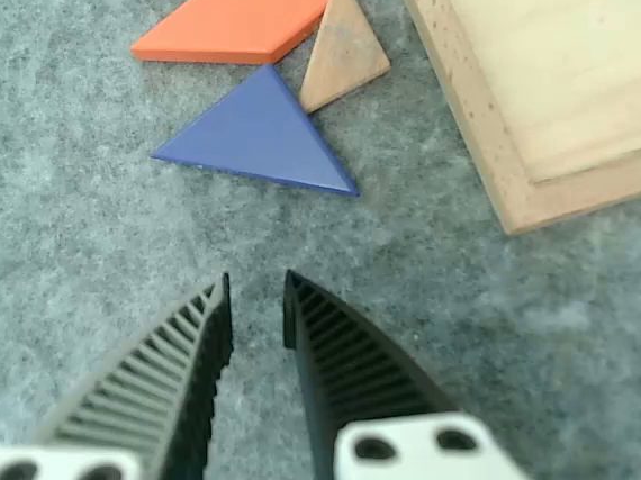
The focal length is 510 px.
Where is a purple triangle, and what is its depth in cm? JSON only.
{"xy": [262, 142], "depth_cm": 15.4}
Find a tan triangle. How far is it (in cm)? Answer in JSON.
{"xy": [342, 47], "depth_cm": 15.8}
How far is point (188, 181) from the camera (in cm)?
16.6
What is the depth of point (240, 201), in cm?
16.2
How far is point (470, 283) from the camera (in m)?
0.14
